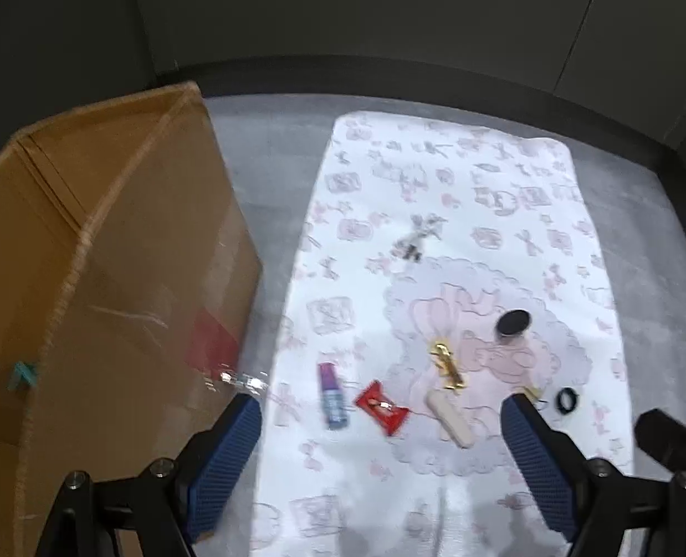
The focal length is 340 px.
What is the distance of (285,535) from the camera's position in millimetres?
226

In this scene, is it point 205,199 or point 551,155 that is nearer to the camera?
point 205,199

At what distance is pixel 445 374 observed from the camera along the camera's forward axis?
295 mm

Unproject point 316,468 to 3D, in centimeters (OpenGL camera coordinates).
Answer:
(-2.7, -16.2, -25.8)

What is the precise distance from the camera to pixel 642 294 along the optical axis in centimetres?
33.0

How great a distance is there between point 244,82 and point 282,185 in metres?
0.286

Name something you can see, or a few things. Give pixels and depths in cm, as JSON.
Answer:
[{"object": "box", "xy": [97, 292], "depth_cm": 12.1}]

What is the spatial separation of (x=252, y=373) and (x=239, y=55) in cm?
49.2

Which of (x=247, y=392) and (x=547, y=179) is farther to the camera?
(x=547, y=179)

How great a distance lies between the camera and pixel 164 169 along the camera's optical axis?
0.529ft

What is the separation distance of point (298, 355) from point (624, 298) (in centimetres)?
41.0

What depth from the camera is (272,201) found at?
16.29 inches

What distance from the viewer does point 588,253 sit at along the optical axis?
364 millimetres

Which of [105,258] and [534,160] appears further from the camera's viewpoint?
[534,160]

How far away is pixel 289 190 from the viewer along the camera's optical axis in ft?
1.386

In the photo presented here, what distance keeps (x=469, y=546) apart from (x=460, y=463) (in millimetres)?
82

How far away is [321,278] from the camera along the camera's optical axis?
1.162 feet

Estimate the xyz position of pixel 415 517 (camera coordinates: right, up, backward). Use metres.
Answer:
(0.057, -0.204, -0.231)
